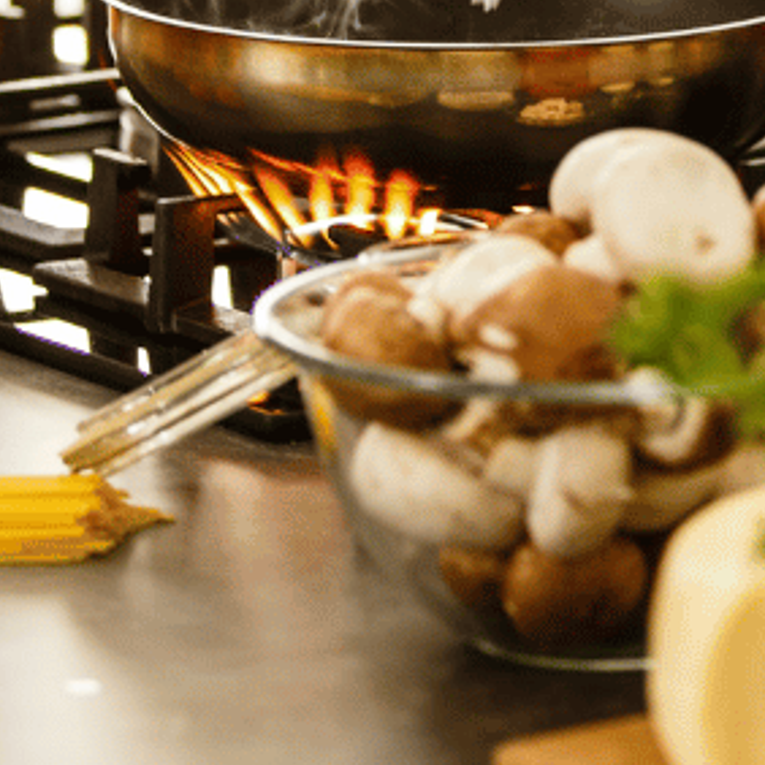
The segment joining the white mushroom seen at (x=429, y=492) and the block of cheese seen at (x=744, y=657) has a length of 0.4 ft.
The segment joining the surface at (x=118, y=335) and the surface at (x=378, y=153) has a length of 0.5 ft.
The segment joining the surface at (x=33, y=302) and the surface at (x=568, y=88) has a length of 0.9 ft.
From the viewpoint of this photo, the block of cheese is 4.1 ft away.
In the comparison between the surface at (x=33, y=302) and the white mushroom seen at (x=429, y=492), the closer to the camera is the white mushroom seen at (x=429, y=492).
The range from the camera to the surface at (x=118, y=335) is 5.7 ft.
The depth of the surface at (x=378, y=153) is 5.5 ft.
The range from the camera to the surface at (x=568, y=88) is 5.5 ft.
